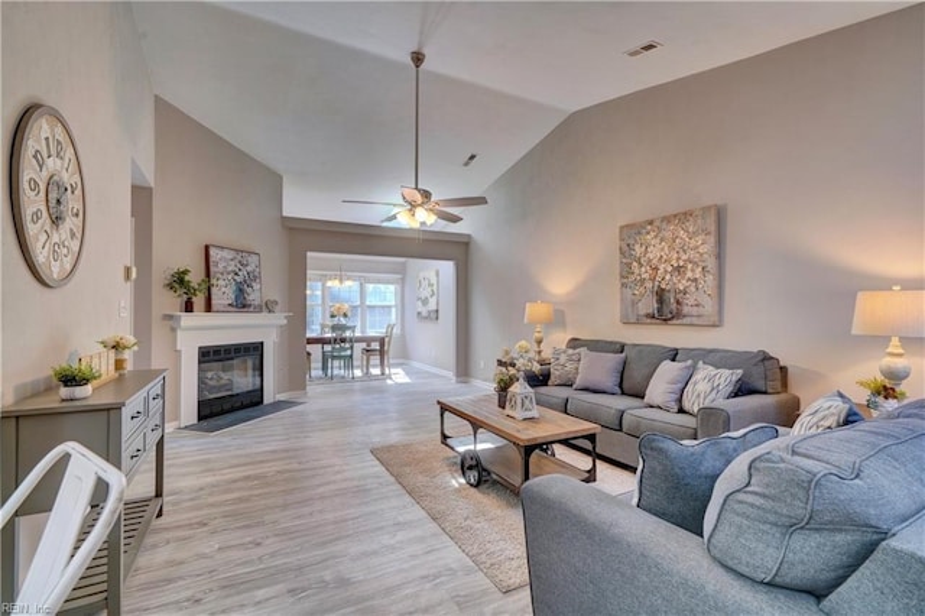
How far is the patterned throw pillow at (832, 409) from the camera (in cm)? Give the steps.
Edge pixels: (791, 431), (862, 413)
Actual span ~ 31.4 cm
Span in pixels = sqrt((862 - 791)**2 + (431 - 413)**2) = 73 px
Focal length ~ 440 px
Depth = focal length * actual span / span in pixels = 440 * 31.4 / 73 = 189.3 cm
